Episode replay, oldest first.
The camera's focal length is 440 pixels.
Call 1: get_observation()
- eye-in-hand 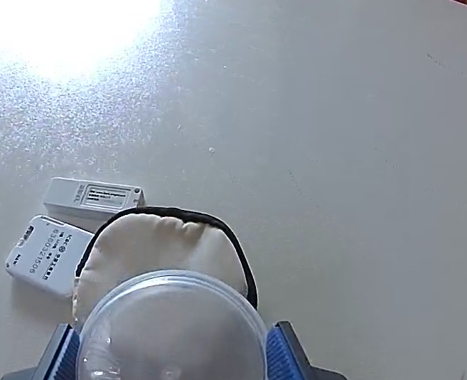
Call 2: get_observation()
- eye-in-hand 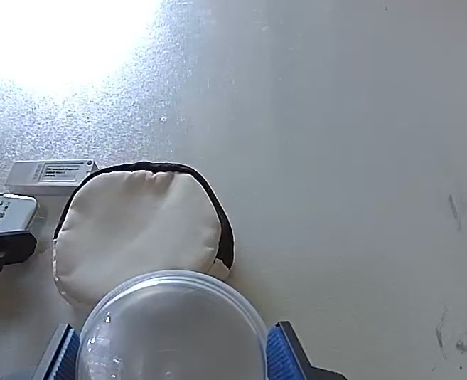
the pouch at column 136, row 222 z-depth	20 centimeters
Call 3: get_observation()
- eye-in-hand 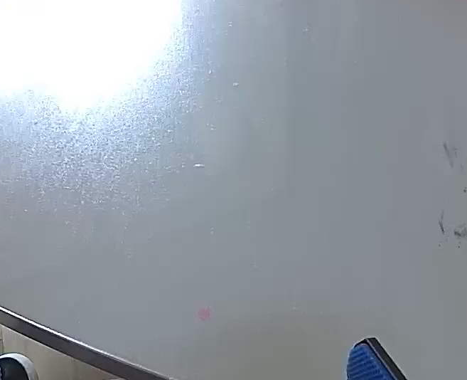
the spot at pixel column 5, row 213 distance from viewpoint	28 centimeters
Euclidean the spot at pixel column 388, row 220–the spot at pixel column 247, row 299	10 centimeters
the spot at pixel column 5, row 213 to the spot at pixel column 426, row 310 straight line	29 centimeters
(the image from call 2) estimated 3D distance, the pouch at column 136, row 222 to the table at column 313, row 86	15 centimeters
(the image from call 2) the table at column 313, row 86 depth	28 centimeters
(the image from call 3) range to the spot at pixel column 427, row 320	22 centimeters
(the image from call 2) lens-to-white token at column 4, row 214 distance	22 centimeters
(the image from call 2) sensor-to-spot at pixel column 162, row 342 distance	11 centimeters
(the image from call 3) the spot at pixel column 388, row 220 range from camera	27 centimeters
